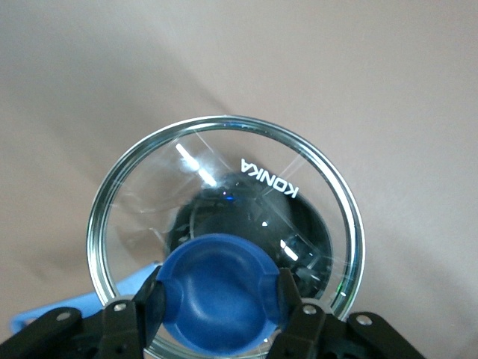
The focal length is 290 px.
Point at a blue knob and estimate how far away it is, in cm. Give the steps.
Position in the image: (219, 289)
Endpoints: (166, 297), (276, 292)
Apparent size = √((276 - 166)² + (297 - 292)²) = 110 px
Actual size ≈ 5.1 cm
Distance = focal length × actual size / apparent size = 290 × 5.1 / 110 = 13.4 cm
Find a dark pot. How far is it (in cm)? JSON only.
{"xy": [299, 225], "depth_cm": 20.7}
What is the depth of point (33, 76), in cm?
33.9
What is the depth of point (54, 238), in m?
0.38
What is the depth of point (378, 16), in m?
0.32
